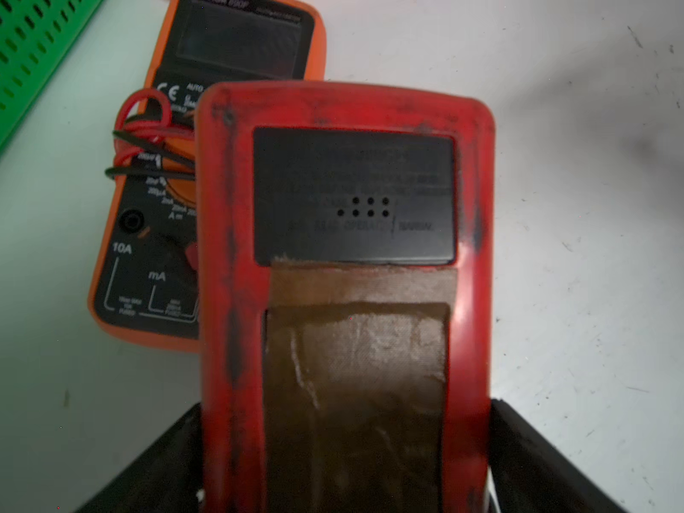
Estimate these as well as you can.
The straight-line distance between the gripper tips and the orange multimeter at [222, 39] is 16.9 cm.
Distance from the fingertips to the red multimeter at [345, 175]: 7.2 cm.
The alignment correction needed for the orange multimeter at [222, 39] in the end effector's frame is 6.3 cm to the left and 11.1 cm up.
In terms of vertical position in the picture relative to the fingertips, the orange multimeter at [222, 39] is further up.
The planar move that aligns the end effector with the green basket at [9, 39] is 16.9 cm to the left and 11.1 cm up.
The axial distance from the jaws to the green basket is 10.9 cm.
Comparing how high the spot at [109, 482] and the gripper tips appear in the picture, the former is lower.
